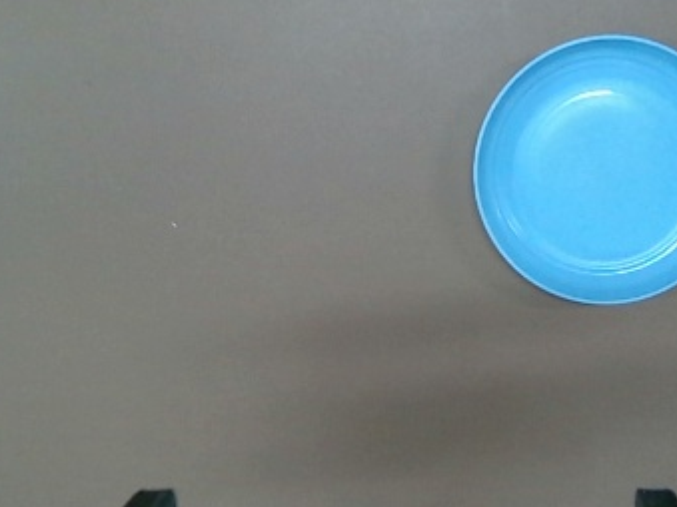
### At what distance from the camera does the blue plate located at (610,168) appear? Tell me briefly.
Approximately 55.4 centimetres.

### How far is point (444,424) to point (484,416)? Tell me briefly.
Roughly 3.3 centimetres in a straight line.

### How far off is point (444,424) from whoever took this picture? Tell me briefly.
Its depth is about 61.9 centimetres.

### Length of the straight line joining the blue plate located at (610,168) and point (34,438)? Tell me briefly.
~51.0 centimetres

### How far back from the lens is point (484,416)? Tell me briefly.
Its depth is about 61.2 centimetres.

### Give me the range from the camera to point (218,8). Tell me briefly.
It's roughly 59.0 centimetres from the lens.

